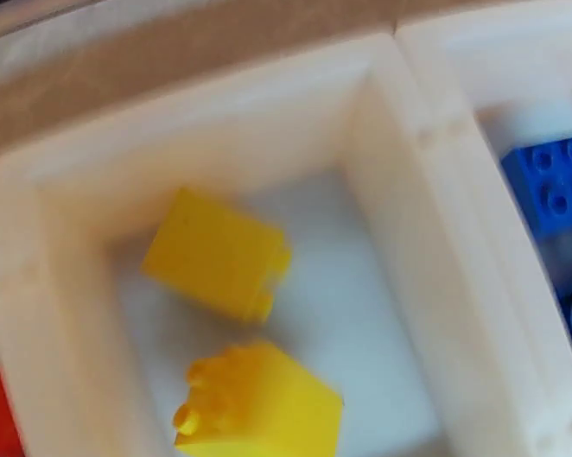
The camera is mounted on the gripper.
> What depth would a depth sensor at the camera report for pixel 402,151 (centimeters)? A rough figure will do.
16
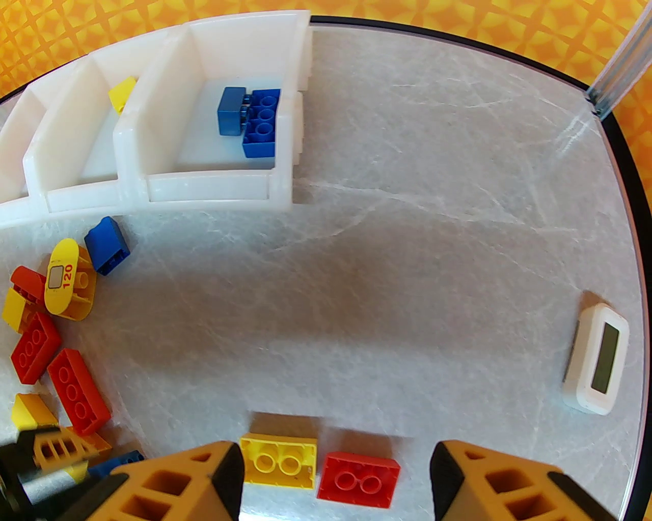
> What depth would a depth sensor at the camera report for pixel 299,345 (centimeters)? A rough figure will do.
23
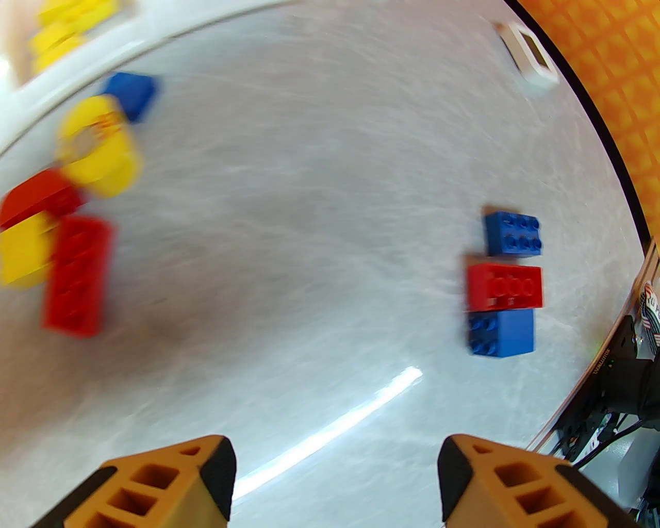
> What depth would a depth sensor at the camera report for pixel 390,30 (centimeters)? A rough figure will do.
25
